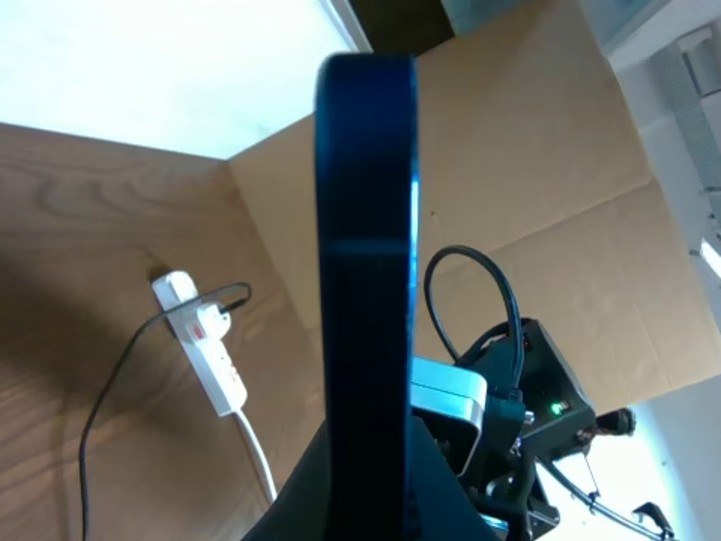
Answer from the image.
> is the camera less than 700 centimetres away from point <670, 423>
yes
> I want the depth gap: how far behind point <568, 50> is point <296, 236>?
around 18.5 centimetres
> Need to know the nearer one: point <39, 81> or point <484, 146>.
point <39, 81>
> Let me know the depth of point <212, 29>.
around 53.6 centimetres
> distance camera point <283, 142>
around 102.9 centimetres
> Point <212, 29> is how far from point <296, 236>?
around 55.2 centimetres
